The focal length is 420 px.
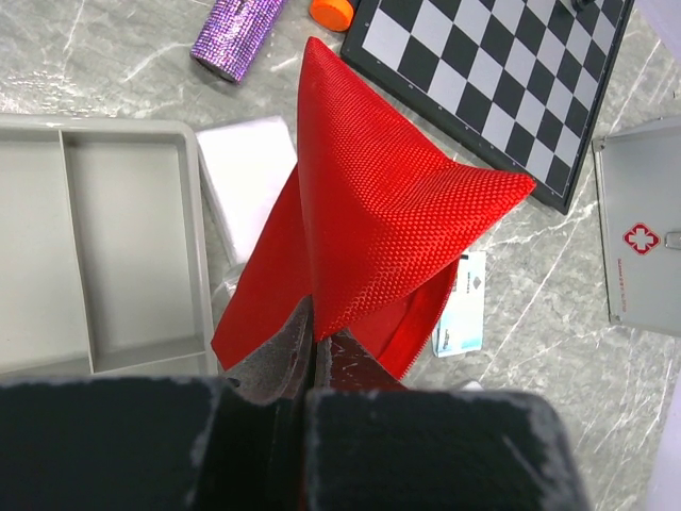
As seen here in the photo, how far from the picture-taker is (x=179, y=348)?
0.280 meters

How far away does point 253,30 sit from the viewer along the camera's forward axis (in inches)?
10.43

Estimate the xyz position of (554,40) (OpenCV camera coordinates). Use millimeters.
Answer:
(225, -226, 429)

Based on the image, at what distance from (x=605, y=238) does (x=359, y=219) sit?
541 mm

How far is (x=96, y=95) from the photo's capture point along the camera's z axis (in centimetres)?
26.0

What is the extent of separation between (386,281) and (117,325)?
23.5cm

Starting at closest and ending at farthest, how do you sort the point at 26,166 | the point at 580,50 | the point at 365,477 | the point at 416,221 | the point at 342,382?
the point at 365,477 < the point at 342,382 < the point at 416,221 < the point at 26,166 < the point at 580,50

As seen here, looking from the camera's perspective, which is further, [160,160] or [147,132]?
[160,160]

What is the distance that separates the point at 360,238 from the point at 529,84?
39.7 centimetres

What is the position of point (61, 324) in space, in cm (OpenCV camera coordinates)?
(-17.2, 4.1, 25.4)

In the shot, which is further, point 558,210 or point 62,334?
point 558,210

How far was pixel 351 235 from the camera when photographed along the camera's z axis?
0.373 feet

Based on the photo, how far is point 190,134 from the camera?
0.841 feet

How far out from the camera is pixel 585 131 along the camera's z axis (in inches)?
18.47

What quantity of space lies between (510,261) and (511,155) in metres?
0.115

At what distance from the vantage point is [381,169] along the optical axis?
0.402 ft

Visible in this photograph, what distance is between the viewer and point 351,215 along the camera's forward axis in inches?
4.57
